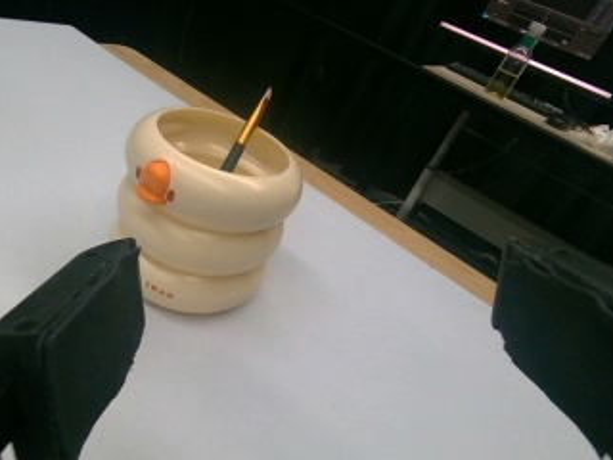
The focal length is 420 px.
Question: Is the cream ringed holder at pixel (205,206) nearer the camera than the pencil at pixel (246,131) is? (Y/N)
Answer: Y

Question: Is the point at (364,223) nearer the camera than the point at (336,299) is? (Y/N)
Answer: N

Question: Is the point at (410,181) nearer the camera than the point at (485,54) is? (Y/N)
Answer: N

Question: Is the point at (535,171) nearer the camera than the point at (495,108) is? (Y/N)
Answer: N

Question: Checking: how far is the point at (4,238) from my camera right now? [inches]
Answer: Approx. 9.5 inches

